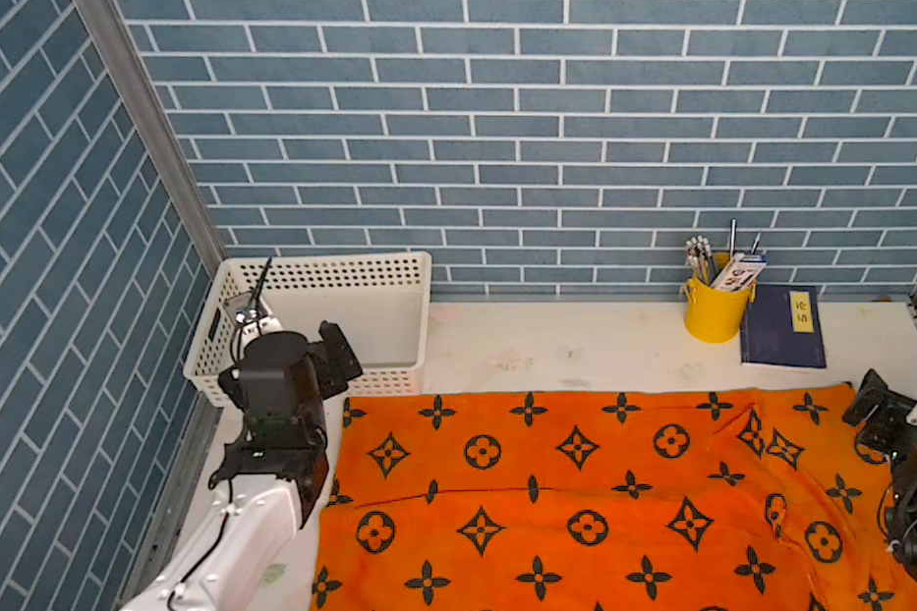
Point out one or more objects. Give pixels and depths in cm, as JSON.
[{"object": "dark blue book", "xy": [781, 322], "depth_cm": 119.7}, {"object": "yellow bucket pen holder", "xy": [716, 314], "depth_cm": 115.3}, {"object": "blue white pencil box", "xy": [748, 267], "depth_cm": 104.2}]
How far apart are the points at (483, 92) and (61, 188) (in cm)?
51.7
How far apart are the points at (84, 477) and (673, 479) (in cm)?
73.7
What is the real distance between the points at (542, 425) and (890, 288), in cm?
67.9
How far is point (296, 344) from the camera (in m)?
0.67
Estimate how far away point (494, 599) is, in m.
0.89
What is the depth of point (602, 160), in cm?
106.0
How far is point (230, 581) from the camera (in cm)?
50.0
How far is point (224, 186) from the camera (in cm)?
109.8
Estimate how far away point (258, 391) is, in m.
0.64
